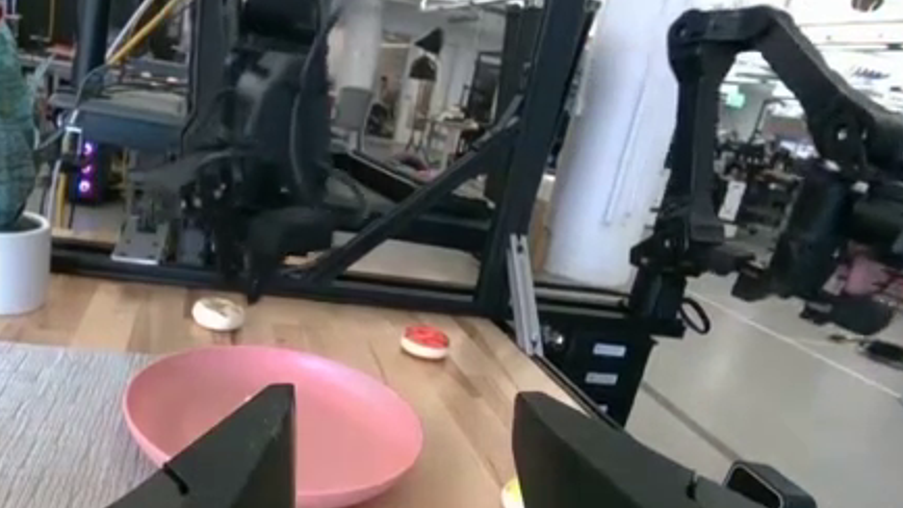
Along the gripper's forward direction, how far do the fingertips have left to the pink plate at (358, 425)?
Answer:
About 11.6 inches, forward only.
